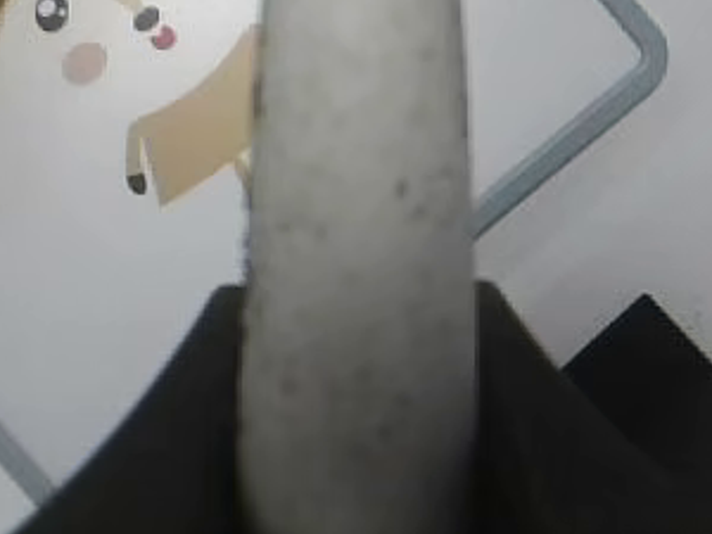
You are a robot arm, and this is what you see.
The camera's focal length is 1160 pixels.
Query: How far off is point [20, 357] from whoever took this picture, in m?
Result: 0.34
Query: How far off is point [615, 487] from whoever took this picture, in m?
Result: 0.08
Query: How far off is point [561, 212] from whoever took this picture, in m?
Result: 0.33
